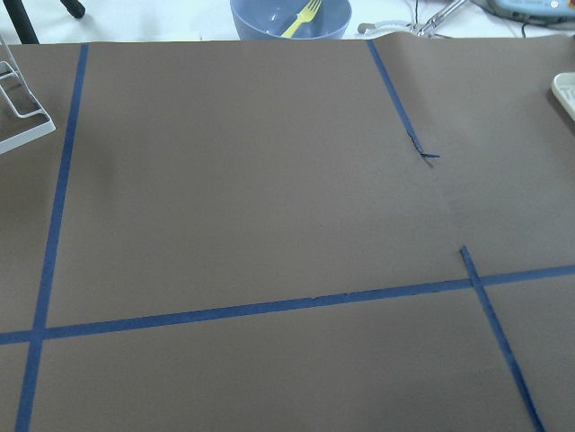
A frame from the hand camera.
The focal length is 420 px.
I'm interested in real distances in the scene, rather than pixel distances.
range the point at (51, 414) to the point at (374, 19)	0.831 meters.
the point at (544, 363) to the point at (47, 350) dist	0.428 meters.
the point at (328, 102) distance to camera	0.541 meters.
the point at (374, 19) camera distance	0.834 meters.
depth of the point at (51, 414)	0.312 meters.
